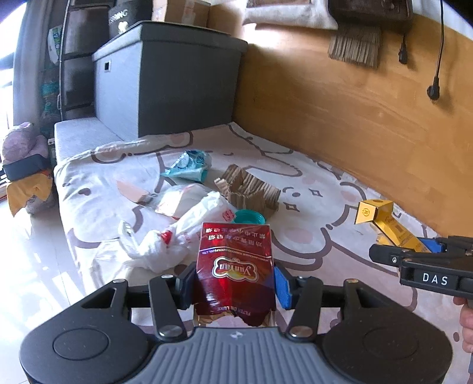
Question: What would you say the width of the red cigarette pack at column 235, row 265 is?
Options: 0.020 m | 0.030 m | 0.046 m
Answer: 0.046 m

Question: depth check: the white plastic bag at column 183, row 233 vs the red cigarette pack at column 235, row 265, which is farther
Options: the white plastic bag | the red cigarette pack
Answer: the white plastic bag

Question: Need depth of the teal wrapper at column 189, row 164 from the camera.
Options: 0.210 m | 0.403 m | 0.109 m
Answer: 0.403 m

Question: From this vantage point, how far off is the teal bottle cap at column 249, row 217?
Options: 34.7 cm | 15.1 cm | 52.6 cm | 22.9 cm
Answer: 34.7 cm

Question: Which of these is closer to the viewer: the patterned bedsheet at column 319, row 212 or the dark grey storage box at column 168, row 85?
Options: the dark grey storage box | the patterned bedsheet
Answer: the patterned bedsheet

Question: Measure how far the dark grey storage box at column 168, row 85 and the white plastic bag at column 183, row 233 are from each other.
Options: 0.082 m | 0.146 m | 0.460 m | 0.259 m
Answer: 0.460 m

